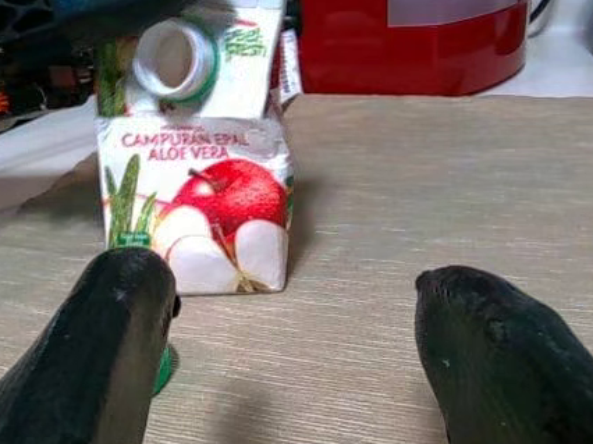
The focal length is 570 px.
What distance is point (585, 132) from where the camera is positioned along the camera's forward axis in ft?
1.078

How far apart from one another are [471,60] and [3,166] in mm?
336

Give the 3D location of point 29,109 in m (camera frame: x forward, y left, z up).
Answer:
(0.213, 0.105, 0.044)

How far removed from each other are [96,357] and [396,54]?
1.232 feet

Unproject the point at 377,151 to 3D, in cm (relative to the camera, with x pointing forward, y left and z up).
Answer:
(32.9, -4.6, 4.0)

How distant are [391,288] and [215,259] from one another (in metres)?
0.066

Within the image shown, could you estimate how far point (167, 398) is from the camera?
170 millimetres

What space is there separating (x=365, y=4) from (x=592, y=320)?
282 mm

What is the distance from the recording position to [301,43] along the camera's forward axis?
43.2 cm

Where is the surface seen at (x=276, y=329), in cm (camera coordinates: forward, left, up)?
(19.4, 0.7, -3.7)

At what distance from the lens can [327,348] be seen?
184mm

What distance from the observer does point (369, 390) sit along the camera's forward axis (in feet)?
0.546

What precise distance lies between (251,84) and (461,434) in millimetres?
136

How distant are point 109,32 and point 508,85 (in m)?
0.334

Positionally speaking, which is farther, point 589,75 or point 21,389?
point 589,75

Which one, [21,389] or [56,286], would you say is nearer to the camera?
[21,389]

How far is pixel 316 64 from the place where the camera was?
43.2cm

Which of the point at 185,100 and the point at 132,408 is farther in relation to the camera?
the point at 185,100

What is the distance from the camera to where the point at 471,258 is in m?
0.225

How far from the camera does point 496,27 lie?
0.408 m

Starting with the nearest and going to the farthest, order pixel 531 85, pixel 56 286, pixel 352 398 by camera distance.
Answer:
pixel 352 398, pixel 56 286, pixel 531 85

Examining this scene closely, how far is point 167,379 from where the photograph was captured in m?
0.177

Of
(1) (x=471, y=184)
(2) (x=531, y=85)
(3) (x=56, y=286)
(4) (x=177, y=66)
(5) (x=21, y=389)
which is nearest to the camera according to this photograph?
(5) (x=21, y=389)
